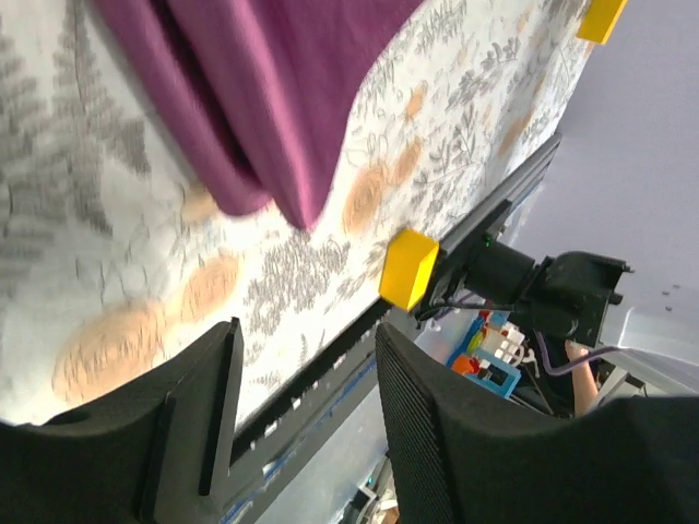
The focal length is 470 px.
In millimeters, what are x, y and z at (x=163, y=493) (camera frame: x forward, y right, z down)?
(70, -29, 36)

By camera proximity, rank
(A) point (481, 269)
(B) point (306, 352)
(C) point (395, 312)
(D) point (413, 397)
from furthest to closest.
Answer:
(A) point (481, 269), (C) point (395, 312), (B) point (306, 352), (D) point (413, 397)

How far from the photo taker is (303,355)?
28.5 cm

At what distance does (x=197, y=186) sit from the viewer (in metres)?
0.142

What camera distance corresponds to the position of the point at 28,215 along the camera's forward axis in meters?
0.101

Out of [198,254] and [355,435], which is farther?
[355,435]

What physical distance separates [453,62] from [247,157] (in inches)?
6.60

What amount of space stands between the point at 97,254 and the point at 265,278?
0.290 ft

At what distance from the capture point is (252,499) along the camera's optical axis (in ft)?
1.076

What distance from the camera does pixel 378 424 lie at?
0.613 m

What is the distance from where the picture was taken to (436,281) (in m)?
0.453

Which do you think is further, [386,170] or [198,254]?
[386,170]

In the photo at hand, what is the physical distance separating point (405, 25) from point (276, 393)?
0.208 metres

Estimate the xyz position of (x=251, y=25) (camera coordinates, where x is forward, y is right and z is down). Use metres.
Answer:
(0.107, -0.023, -0.055)

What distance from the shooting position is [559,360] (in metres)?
0.533

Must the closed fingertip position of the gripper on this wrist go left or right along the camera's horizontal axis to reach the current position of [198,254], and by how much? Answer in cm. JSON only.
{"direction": "left", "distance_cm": 3.8}

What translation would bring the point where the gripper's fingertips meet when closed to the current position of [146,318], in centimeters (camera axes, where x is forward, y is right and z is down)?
(0.2, -5.3, -0.2)

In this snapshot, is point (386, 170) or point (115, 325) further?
point (386, 170)

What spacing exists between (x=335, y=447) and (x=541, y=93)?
401mm

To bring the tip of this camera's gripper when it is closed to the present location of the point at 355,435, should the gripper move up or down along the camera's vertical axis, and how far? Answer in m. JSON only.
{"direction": "down", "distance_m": 0.172}

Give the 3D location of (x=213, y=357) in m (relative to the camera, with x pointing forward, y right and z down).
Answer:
(0.106, -0.031, 0.022)

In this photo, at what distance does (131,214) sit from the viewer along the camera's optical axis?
12.5cm

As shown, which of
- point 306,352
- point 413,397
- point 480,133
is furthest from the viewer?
point 480,133

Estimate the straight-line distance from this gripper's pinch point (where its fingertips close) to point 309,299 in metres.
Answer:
0.105

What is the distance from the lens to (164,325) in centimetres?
16.0

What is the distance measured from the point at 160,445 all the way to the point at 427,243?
10.45 inches

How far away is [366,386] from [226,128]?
0.360m
